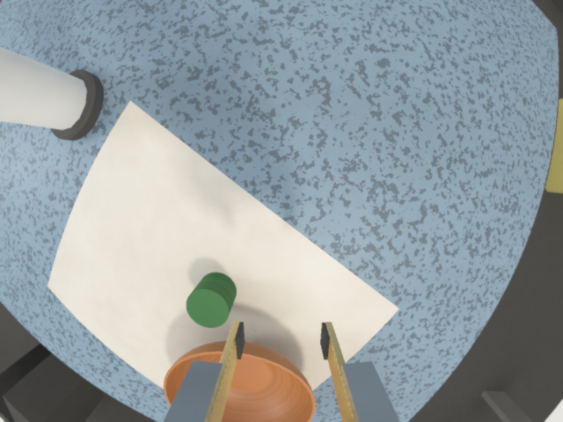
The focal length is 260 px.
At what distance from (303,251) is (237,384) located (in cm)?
20.0

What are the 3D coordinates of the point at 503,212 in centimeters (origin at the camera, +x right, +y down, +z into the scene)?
(29.3, 0.2, 25.3)

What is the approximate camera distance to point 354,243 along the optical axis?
0.258 metres

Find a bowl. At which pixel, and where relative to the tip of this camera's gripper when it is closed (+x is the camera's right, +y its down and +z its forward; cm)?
(252, 384), offset (-3.7, 14.9, 13.5)

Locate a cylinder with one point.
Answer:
(212, 300)

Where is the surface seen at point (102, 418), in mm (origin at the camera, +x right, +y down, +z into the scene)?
(-1304, 1516, 1120)

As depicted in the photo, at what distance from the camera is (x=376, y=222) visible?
0.255 meters

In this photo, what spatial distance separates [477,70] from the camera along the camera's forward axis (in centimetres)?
23.0

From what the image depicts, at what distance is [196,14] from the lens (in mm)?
226

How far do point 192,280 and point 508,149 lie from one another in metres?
0.427

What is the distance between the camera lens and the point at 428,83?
0.235 metres

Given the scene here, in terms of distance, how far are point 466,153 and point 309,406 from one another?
0.342m

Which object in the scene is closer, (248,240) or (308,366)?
(248,240)

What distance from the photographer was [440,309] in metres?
0.269

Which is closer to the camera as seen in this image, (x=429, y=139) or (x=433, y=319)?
(x=429, y=139)

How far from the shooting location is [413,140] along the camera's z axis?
0.801 feet

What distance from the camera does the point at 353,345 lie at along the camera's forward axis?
0.900ft

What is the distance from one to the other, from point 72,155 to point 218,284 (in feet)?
0.812
